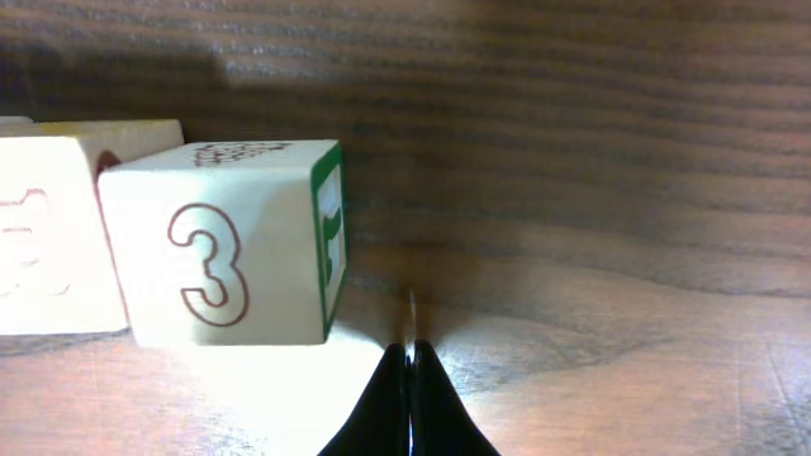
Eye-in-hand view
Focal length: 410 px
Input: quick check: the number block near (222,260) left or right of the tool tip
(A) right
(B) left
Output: B
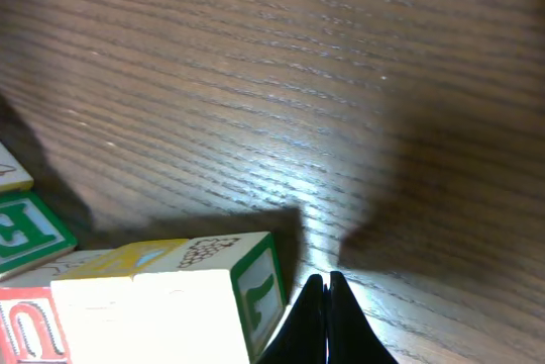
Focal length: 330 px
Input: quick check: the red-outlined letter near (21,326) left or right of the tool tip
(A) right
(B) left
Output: B
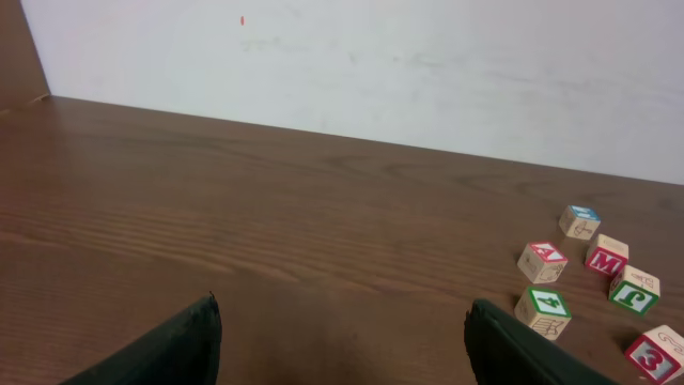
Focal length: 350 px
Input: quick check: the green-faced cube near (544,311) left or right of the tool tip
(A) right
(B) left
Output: A
